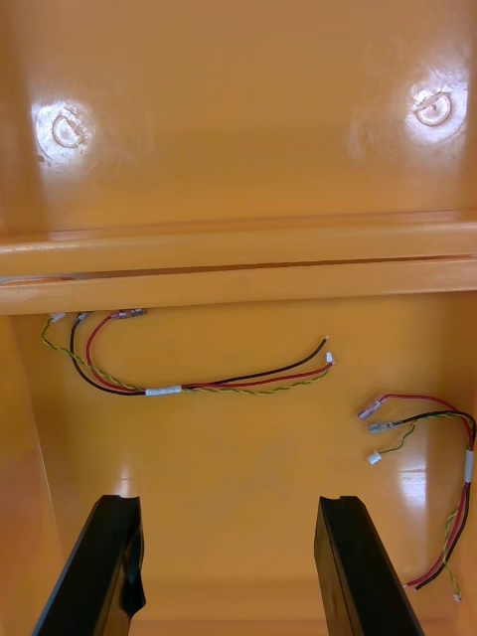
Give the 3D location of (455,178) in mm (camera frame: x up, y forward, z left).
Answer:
(81, 224, -130)

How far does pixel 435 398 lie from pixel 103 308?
21.6 cm

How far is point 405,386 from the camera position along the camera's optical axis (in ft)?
0.838

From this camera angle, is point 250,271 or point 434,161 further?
point 434,161

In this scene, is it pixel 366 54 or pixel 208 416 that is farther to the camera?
pixel 208 416

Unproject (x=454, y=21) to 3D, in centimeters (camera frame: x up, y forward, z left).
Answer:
(15.7, 20.5, -11.9)

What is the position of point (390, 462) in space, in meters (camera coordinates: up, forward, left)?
(-0.100, 0.269, -0.110)

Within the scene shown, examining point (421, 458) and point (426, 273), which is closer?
point (426, 273)

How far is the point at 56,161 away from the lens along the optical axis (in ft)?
0.754

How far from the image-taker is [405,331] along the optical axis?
0.247 meters

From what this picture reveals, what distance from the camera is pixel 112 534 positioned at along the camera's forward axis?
3.37 inches

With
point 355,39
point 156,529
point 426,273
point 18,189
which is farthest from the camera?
point 156,529

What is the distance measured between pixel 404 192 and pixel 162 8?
168mm

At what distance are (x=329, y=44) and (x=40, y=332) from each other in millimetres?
242

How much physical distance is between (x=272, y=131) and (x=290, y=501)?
245 mm

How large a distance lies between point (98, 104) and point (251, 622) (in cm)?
38.4

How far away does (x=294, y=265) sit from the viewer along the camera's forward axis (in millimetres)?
179

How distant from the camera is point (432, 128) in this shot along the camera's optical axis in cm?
21.8

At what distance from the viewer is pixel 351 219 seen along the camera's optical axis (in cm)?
22.9

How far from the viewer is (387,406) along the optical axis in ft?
0.850

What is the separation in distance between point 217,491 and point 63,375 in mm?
135

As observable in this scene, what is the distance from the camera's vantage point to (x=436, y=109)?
216 millimetres

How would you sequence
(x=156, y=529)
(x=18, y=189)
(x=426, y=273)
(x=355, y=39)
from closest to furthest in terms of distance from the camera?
1. (x=426, y=273)
2. (x=355, y=39)
3. (x=18, y=189)
4. (x=156, y=529)
